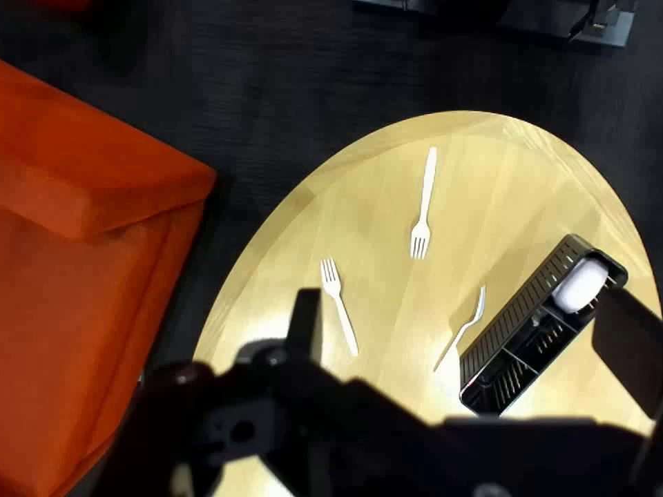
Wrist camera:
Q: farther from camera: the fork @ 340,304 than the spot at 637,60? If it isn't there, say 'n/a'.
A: No.
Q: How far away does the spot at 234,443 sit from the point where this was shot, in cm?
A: Roughly 12 cm.
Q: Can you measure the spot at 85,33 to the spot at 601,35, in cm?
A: Somewhere around 118 cm.
